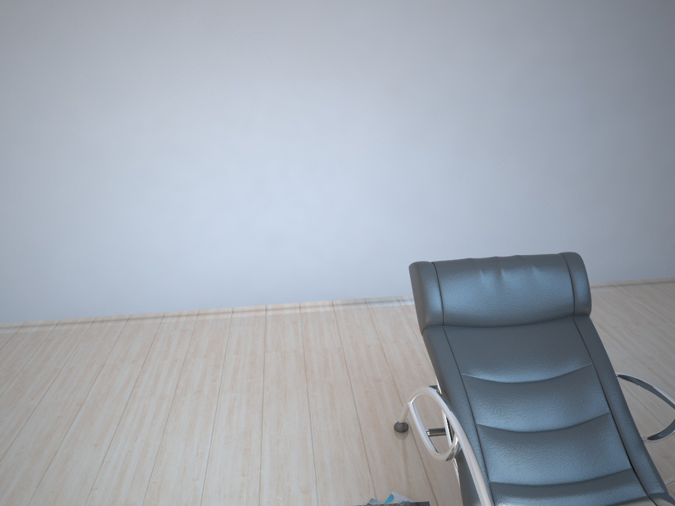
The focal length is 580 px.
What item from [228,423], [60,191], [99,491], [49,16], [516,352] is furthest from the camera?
[60,191]

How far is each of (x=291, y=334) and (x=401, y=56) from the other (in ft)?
6.51

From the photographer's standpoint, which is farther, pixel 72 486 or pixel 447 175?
pixel 447 175

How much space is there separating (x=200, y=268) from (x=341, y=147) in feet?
4.34

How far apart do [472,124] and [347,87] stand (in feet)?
2.97

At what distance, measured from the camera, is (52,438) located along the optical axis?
2.97m

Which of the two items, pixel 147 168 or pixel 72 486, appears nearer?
pixel 72 486

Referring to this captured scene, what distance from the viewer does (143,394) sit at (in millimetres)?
3316

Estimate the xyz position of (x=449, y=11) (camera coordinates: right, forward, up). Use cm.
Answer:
(72, 378, 156)

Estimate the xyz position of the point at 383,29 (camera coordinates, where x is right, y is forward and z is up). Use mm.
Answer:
(296, 3771, 1439)

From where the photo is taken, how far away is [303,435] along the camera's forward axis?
9.59 ft

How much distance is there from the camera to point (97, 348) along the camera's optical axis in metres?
3.85

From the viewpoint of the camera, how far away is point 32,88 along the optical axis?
368cm

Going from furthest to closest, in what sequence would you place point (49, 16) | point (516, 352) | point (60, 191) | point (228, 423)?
1. point (60, 191)
2. point (49, 16)
3. point (228, 423)
4. point (516, 352)

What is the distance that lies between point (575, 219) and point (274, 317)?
2337 millimetres

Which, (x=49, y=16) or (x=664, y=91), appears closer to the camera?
(x=49, y=16)

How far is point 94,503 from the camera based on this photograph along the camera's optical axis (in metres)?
2.53

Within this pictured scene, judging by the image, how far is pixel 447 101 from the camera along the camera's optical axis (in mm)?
3961

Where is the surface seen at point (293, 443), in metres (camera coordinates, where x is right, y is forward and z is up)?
(-0.22, 2.87, -0.93)

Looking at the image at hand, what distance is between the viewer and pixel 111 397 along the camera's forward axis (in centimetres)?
330

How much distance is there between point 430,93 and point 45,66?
2.46 m

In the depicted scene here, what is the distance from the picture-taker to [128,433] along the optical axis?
2.99 m

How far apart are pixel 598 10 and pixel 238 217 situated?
2780 mm
